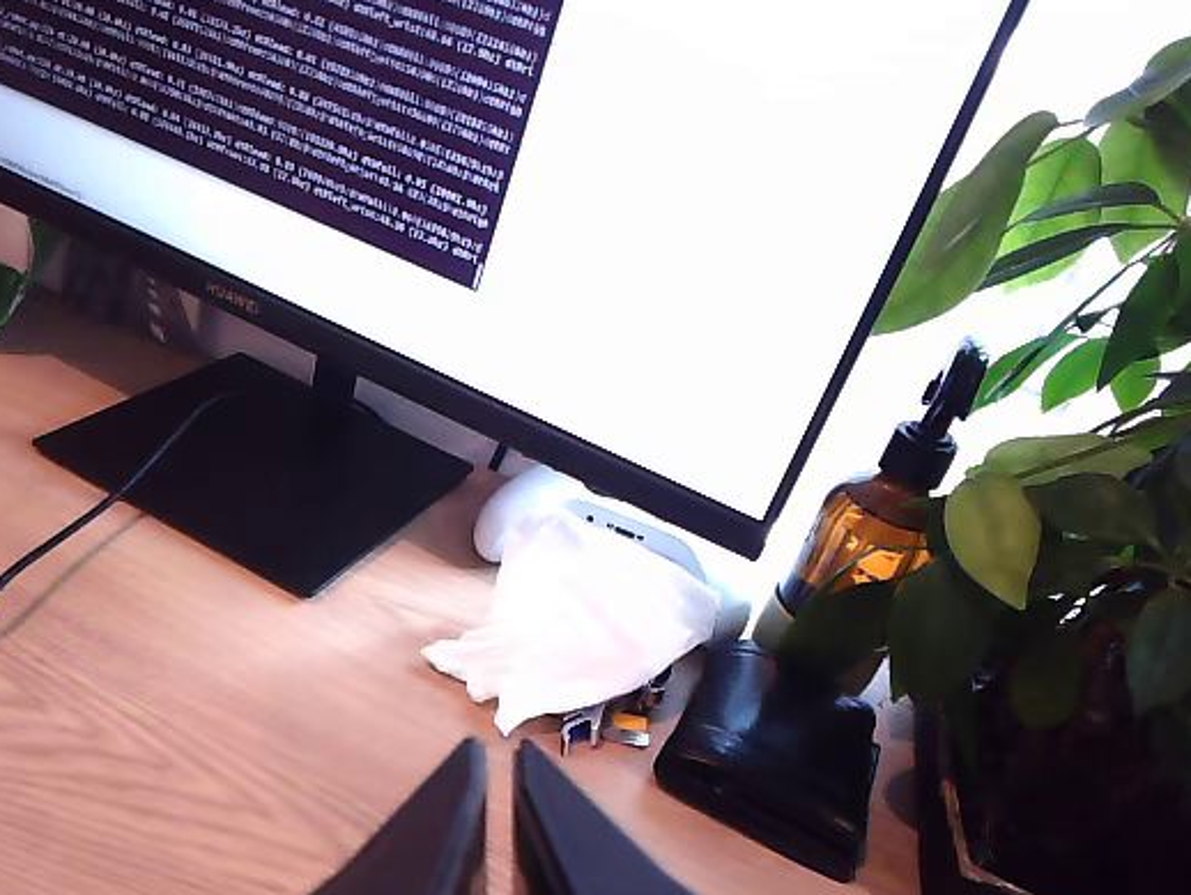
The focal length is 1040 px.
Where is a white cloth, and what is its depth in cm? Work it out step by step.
Location: (592, 613)
Edge pixels: (499, 700), (646, 548)
Size in pixels = sqrt((646 - 499)^2 + (700 - 548)^2) = 211 px
Real size ≈ 10.1 cm
Depth = focal length * real size / size in pixels = 1040 * 10.1 / 211 = 49.8 cm
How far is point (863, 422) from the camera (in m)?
0.532
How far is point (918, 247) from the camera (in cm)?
39.9
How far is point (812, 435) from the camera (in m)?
0.416
